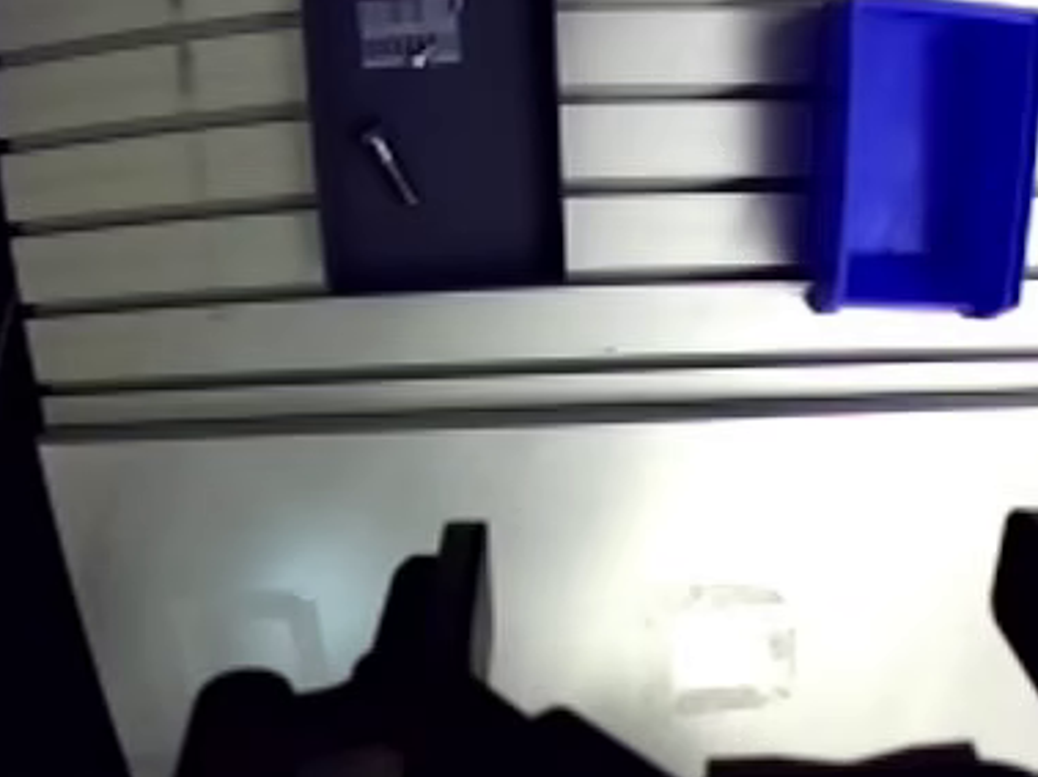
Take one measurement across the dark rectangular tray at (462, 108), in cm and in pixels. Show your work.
Real size: about 12.7 cm
Edge pixels: (311, 94), (555, 85)
Apparent size = sqrt((555 - 311)^2 + (94 - 85)^2) = 244 px
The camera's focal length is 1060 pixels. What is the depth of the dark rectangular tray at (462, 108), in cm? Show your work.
Depth = focal length * real size / apparent size = 1060 * 12.7 / 244 = 55.2 cm
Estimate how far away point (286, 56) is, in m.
0.52
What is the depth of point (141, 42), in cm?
51.8
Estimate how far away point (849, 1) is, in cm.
45.2
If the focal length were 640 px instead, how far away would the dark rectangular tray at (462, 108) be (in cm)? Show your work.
Depth = focal length * real size / apparent size = 640 * 12.7 / 244 = 33.3 cm
